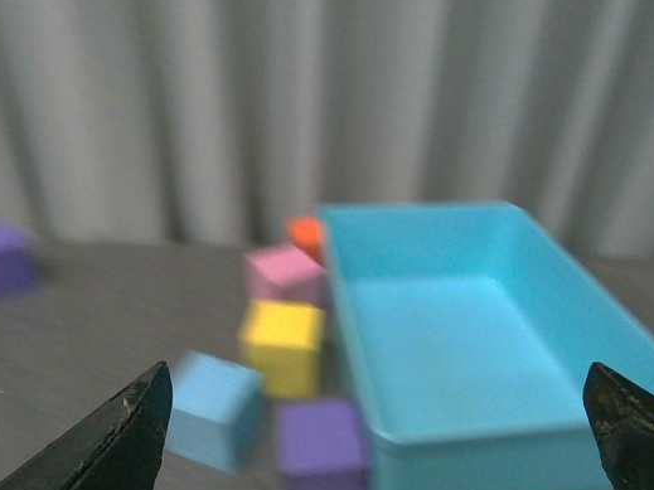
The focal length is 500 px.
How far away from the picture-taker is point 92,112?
0.606 m

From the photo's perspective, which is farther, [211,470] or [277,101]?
[277,101]

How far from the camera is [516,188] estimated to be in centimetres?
72.3

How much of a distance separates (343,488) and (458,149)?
501 millimetres

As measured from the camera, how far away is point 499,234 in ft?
1.922

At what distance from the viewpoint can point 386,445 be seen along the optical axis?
0.301 m

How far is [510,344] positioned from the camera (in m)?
0.507

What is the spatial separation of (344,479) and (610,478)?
10.41 inches

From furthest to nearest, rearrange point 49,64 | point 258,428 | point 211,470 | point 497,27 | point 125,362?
point 497,27 > point 49,64 > point 125,362 > point 258,428 > point 211,470

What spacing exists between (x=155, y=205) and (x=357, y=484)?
47.4cm

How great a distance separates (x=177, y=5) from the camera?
57.1cm

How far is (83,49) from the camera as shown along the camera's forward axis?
573mm

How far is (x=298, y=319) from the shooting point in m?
0.435

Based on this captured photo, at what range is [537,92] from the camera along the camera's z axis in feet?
2.152

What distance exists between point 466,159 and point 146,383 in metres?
0.672

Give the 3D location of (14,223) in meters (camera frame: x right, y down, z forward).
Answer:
(-0.374, -0.025, 0.596)

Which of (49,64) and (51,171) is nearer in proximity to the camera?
(49,64)

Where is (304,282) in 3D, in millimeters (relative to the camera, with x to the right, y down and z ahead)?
(-22, 37, 490)

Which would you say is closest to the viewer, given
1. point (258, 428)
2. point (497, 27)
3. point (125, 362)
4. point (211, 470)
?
point (211, 470)

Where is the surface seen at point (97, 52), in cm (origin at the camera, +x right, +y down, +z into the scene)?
(-26.2, -22.0, 57.6)

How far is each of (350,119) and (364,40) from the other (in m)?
0.098

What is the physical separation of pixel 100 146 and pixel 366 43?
0.354 metres

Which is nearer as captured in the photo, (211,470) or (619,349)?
(211,470)
